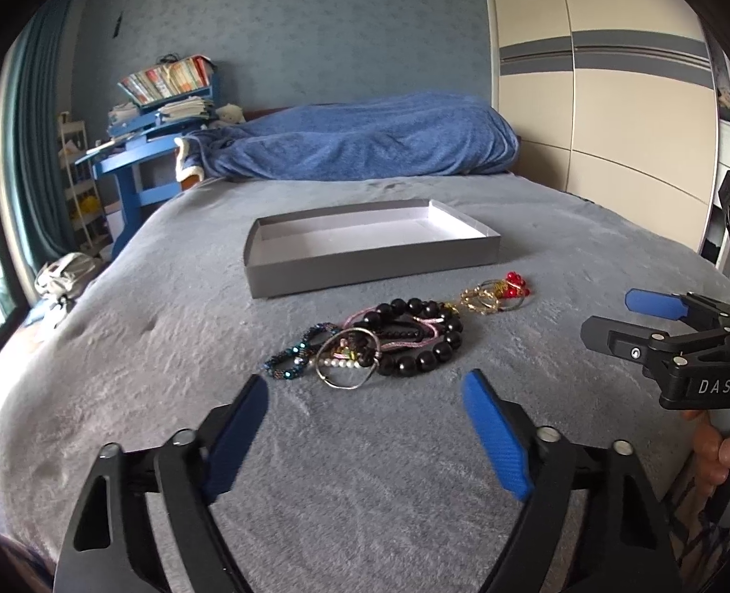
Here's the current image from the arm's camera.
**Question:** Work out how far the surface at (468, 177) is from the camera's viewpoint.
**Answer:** 99 cm.

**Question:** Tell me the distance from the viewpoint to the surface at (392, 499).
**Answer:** 12 cm.

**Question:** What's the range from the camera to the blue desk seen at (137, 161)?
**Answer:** 110 cm.

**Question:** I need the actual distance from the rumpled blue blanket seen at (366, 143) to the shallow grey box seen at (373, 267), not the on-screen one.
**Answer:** 90 cm.

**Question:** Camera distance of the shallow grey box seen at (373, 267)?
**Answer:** 29 cm.

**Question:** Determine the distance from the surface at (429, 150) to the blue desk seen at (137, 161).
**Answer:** 149 cm.

